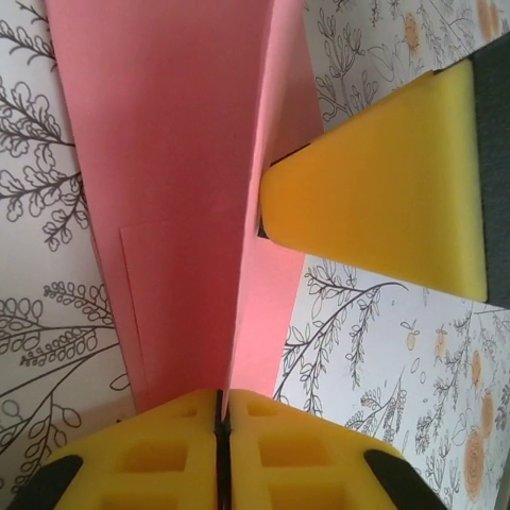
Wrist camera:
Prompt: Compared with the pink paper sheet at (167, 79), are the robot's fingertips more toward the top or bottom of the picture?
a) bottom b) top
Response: a

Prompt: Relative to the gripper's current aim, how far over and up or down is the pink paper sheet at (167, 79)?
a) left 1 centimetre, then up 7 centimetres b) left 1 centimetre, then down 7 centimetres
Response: a

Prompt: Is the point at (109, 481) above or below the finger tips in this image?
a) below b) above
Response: a

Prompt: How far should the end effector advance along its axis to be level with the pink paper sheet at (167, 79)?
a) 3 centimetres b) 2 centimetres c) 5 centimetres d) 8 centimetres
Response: a

